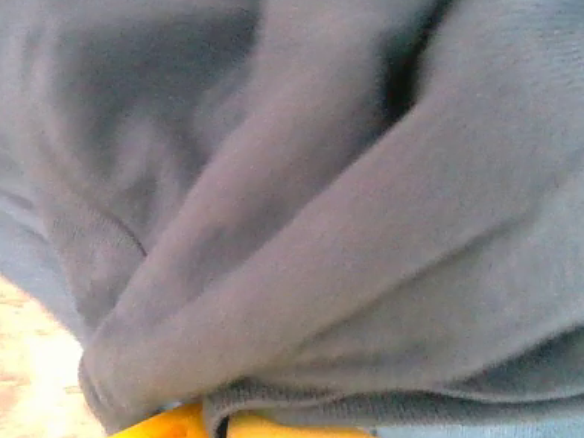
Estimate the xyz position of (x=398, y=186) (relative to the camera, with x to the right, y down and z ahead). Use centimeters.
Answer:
(1.4, -0.4, 8.1)

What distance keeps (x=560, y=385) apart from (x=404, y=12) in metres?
0.069

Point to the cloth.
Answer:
(338, 142)

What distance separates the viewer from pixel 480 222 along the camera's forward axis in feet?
0.267

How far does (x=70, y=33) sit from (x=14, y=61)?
1.7cm

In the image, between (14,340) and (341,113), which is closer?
(341,113)

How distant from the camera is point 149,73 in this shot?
0.428ft

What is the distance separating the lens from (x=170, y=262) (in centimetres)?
9.5

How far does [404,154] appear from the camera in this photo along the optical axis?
0.272 ft

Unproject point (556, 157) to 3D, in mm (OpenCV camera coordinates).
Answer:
(36, -9, 86)

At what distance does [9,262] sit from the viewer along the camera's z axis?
0.150 m

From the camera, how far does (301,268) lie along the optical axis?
79 mm

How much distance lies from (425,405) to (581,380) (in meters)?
0.034

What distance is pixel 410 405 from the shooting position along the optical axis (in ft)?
0.295

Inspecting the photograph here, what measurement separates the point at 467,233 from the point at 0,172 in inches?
4.63

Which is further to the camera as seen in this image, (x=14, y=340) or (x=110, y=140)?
(x=14, y=340)

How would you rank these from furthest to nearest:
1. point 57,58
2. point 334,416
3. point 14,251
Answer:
point 14,251, point 57,58, point 334,416

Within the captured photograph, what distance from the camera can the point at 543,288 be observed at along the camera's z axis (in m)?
0.088
